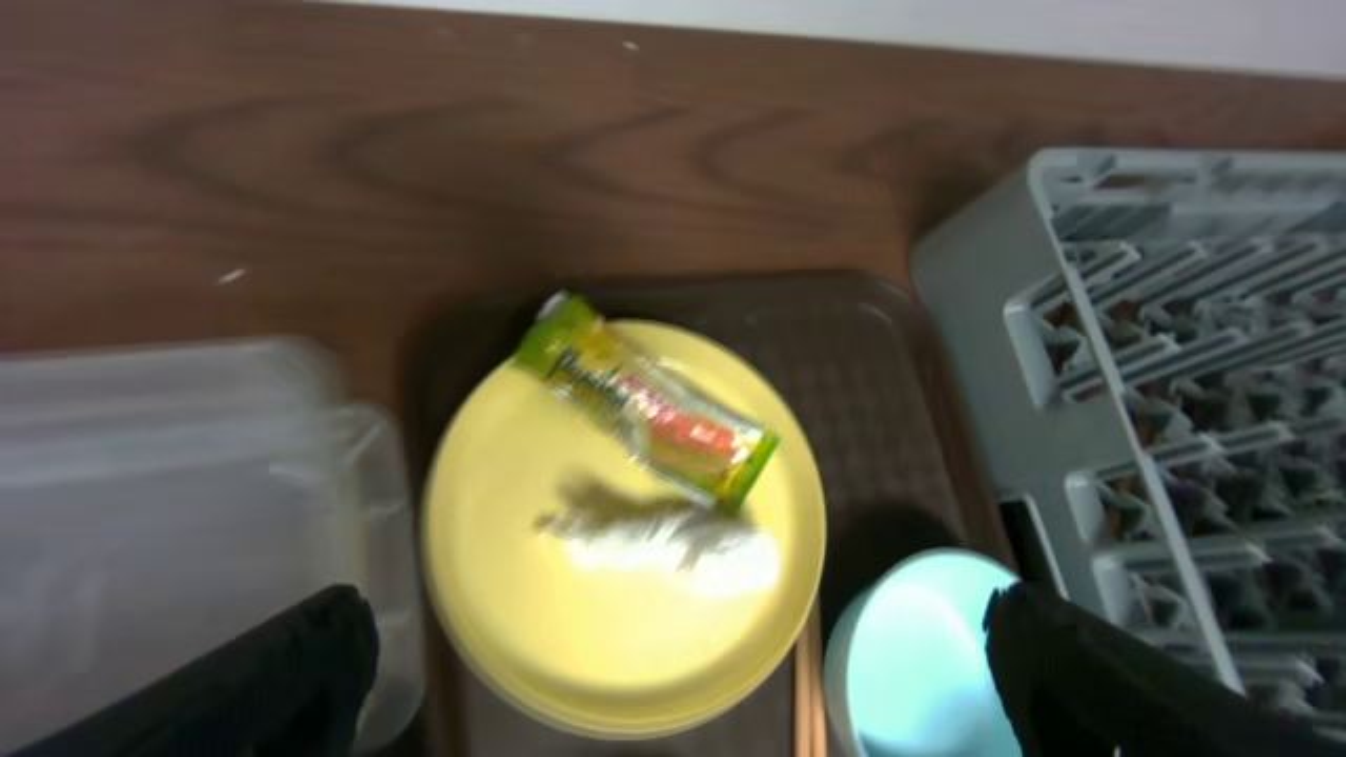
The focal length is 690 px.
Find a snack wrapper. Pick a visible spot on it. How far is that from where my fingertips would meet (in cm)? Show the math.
Where the fingertips would meet: pixel (671, 621), depth ≈ 9.5 cm
Snack wrapper: pixel (648, 404), depth ≈ 33.2 cm
Forward = object depth - fingertip depth = 33.2 - 9.5 = 23.7 cm
Right of the fingertips ≈ -1.3 cm
Down from the fingertips ≈ -2.2 cm
Straight-line distance = √(forward² + right² + down²) = √(23.7² + (-1.3)² + (-2.2)²) = 23.8 cm
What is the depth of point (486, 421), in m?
0.314
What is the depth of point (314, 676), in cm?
8.1
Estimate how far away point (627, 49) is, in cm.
42.4
